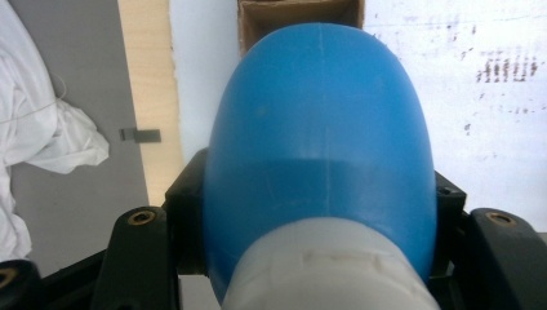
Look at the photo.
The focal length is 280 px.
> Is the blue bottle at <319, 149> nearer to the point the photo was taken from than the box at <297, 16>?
yep
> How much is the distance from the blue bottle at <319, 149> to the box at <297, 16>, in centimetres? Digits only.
22.6
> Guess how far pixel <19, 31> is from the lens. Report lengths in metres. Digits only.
1.058
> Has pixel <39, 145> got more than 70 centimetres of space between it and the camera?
yep
